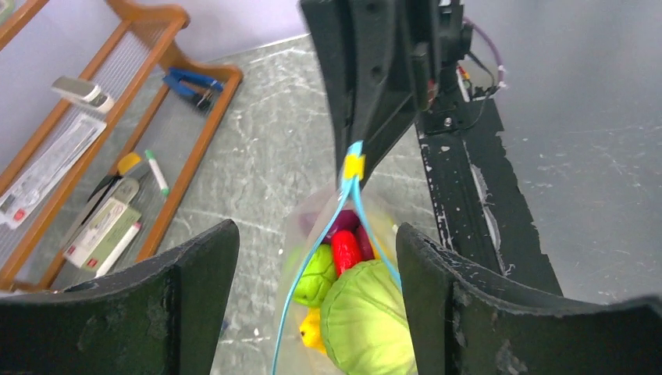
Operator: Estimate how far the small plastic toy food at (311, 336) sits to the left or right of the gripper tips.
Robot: Left by 1.4 centimeters
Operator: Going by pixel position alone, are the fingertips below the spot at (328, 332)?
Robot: No
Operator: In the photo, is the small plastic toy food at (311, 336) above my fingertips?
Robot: No
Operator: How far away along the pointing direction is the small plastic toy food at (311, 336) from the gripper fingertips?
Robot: 1.9 centimeters
